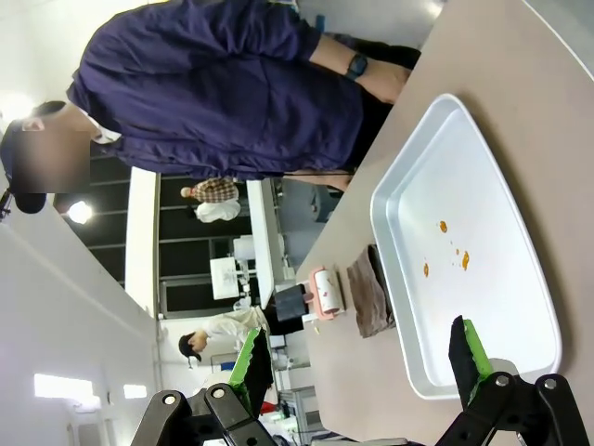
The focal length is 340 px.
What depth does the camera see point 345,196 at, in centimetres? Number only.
76.7

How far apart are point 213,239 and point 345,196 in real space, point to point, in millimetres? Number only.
6510

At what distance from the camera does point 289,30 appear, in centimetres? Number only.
52.5

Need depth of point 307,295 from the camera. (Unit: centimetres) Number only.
84.9

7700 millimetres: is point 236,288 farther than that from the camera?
no

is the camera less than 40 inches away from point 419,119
yes

